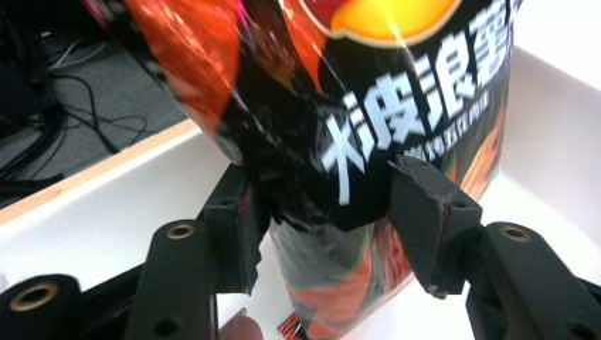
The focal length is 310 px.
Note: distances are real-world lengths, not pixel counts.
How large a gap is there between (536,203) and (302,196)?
183 millimetres

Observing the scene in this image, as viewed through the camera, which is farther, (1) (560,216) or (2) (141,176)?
(1) (560,216)

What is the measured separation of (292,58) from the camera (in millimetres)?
75

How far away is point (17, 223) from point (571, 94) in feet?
0.85

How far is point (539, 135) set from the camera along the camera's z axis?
174 mm

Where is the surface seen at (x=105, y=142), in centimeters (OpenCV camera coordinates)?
(-74.1, -10.7, 116.2)

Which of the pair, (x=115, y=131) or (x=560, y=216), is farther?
(x=115, y=131)

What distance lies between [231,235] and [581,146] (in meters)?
0.18

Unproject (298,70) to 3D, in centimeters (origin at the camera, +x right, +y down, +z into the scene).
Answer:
(-0.1, -2.5, 7.7)

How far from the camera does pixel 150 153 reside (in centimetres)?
14.1

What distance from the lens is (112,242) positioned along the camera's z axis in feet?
0.51

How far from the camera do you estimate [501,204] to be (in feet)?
0.64

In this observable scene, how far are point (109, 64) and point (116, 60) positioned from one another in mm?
38

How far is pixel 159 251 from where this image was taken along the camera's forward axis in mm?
63

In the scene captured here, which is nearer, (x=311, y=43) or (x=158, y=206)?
(x=311, y=43)

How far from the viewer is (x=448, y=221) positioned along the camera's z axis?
0.233 ft

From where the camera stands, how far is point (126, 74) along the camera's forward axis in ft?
4.52

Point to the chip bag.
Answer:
(369, 128)
